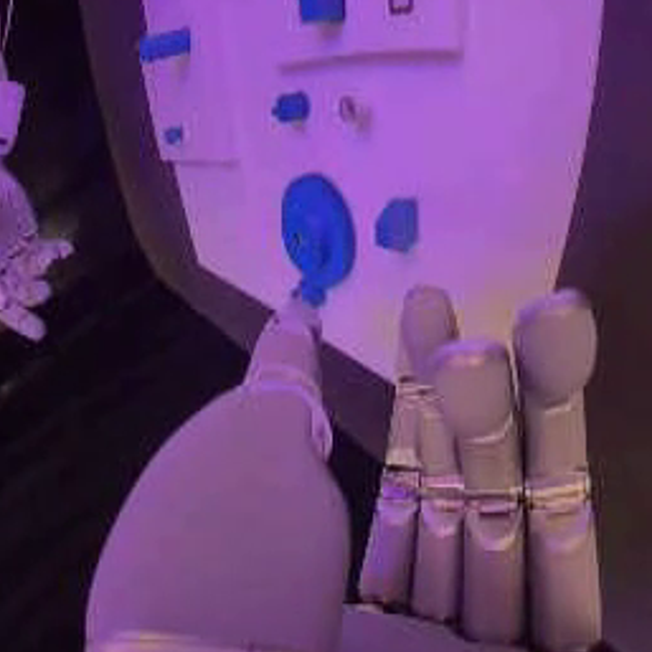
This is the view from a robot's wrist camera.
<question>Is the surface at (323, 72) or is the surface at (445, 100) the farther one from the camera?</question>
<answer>The surface at (323, 72)</answer>
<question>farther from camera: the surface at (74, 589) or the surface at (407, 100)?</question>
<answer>The surface at (74, 589)</answer>
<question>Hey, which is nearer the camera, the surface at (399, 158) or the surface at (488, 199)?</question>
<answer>The surface at (488, 199)</answer>
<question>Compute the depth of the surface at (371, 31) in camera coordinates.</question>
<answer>~0.134 m</answer>
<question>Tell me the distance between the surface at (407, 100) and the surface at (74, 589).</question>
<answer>~0.705 m</answer>
